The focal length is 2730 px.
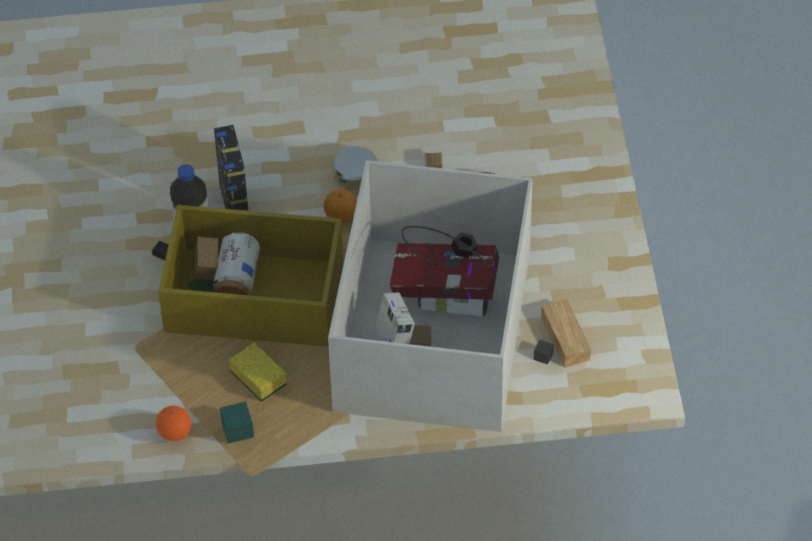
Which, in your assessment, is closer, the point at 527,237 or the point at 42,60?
the point at 527,237

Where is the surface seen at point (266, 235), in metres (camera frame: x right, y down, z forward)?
(-0.254, -0.064, 4.986)

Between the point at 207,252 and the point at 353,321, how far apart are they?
292 millimetres

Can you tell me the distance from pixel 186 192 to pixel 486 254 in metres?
0.560

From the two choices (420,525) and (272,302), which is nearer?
(272,302)

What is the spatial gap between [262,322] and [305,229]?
0.201 metres

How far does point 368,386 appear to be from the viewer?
15.557 feet

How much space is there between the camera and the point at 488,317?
494.0cm

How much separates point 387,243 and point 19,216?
69.3cm

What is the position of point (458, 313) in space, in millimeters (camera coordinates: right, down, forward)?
(94, 77, 4923)

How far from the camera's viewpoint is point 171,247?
4.900m

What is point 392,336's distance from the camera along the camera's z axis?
477.8cm

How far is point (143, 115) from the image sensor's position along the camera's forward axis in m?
5.256

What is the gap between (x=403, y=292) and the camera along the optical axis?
4.884 meters

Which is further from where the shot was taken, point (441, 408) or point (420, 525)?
point (420, 525)

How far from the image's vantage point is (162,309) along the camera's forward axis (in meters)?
4.880

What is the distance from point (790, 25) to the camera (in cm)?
639.2
